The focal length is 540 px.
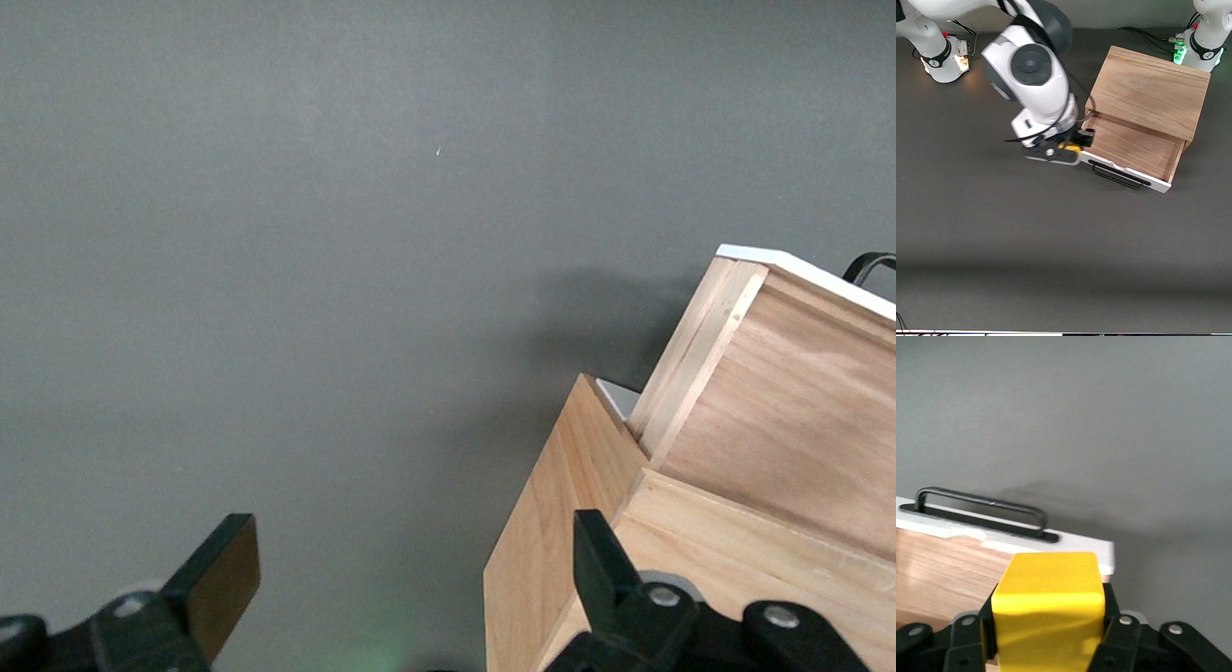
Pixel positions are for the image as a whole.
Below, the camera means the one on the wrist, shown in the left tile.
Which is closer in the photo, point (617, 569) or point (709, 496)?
point (617, 569)

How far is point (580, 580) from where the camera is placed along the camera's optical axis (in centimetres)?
14.3

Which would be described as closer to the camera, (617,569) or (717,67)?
(617,569)

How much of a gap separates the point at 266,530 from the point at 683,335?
19.05 inches

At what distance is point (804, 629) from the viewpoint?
0.306ft

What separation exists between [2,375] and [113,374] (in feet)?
0.390

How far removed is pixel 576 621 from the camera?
37.6 centimetres

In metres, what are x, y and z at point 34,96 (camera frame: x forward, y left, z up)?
(0.490, 0.380, 0.223)

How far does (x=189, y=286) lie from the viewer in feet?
1.749

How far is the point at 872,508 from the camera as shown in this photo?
41.3cm

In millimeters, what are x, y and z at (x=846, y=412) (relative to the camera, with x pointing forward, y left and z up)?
(393, -288, -51)

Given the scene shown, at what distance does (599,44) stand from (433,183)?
0.186 meters

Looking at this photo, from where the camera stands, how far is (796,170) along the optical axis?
0.488 meters

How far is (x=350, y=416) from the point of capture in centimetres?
56.6

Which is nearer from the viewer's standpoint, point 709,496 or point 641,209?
point 709,496

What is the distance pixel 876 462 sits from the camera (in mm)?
402

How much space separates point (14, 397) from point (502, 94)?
1.930 feet

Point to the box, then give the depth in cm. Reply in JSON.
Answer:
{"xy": [553, 560], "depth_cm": 42.9}
